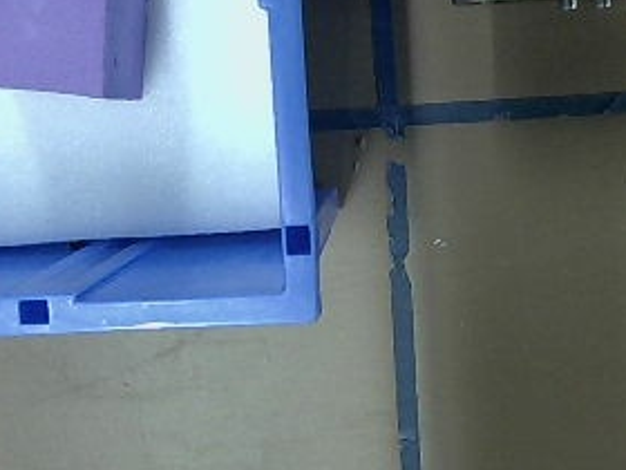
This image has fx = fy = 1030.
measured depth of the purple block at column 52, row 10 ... 407 mm
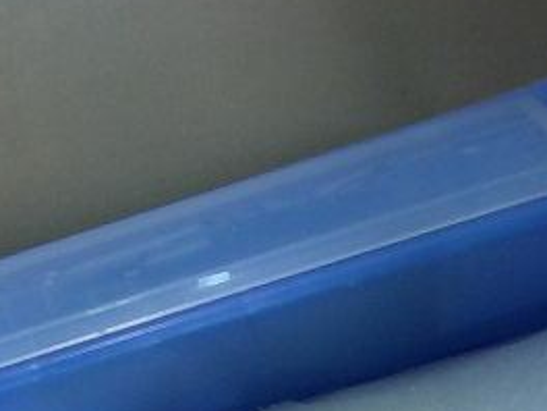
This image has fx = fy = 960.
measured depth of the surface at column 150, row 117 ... 271 mm
